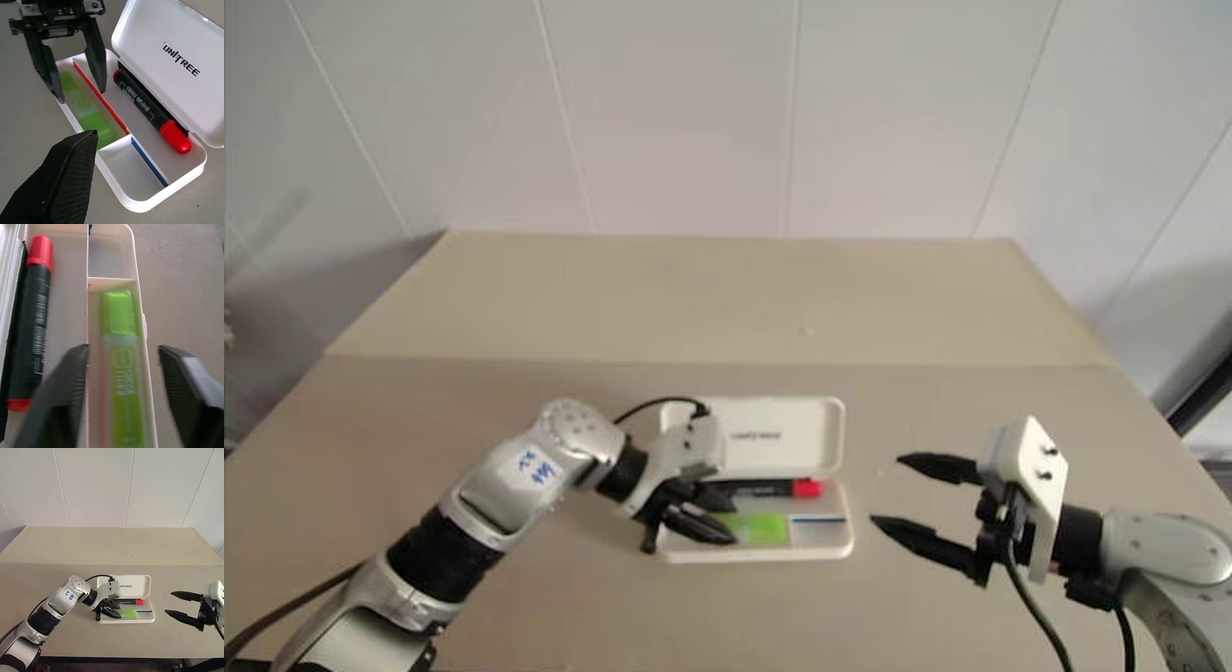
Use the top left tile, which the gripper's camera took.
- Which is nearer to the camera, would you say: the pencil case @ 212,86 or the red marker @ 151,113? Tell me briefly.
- The pencil case, it seems.
